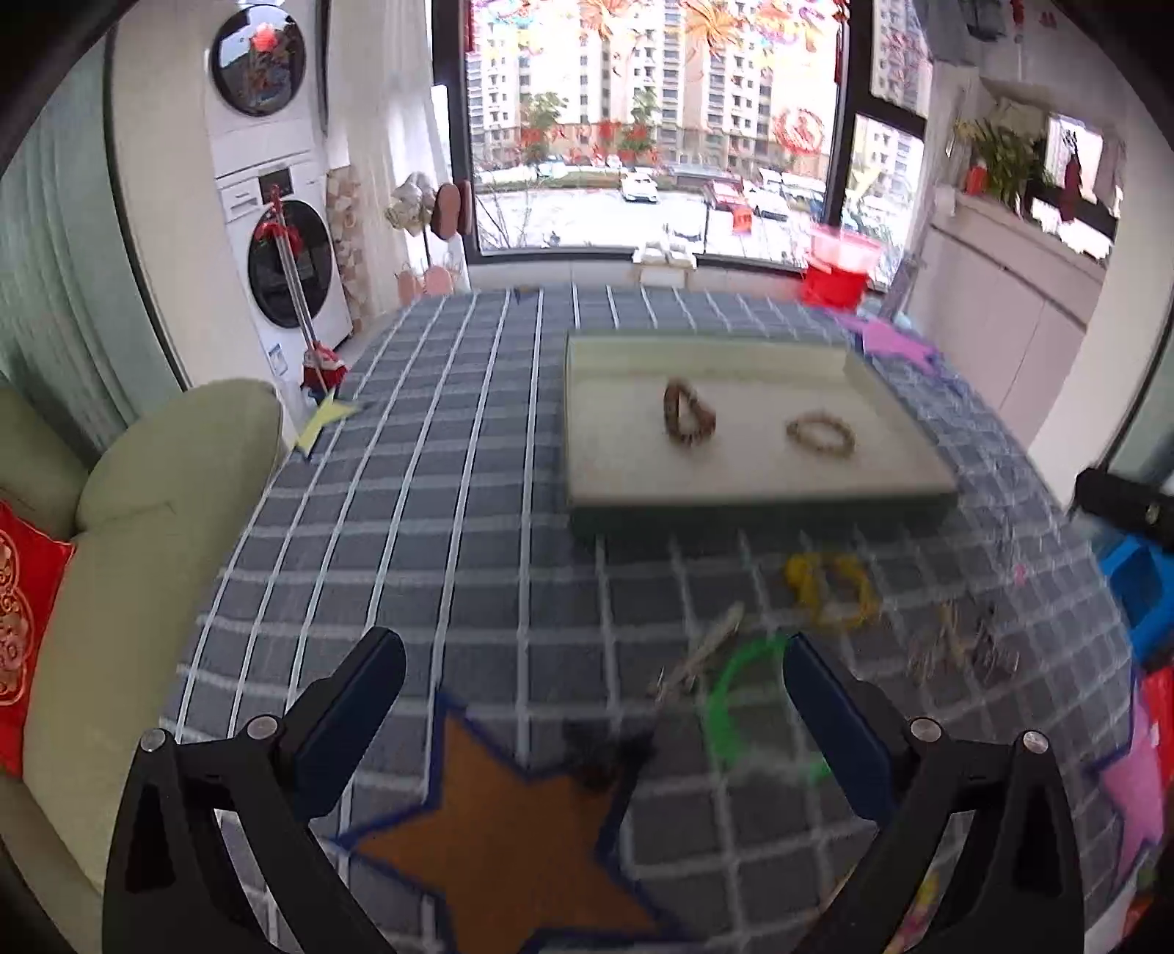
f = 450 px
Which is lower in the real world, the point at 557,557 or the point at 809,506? The point at 557,557.
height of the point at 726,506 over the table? Around 2.8 cm.
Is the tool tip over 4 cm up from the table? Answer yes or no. Yes.
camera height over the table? Around 20.7 cm.
